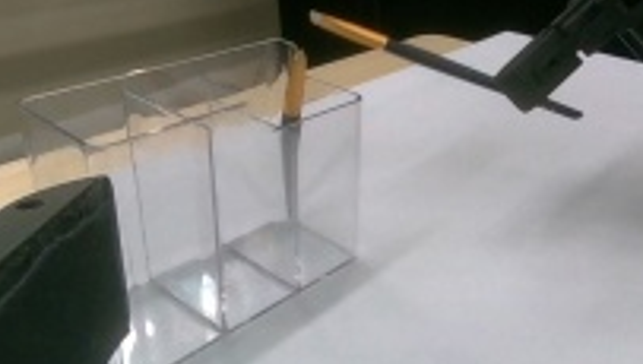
* **viewer distance to the surface at 71,49:** 1.611 m
* **viewer distance to the surface at 470,125:** 0.497 m
* **viewer distance to the surface at 125,33:** 1.697 m
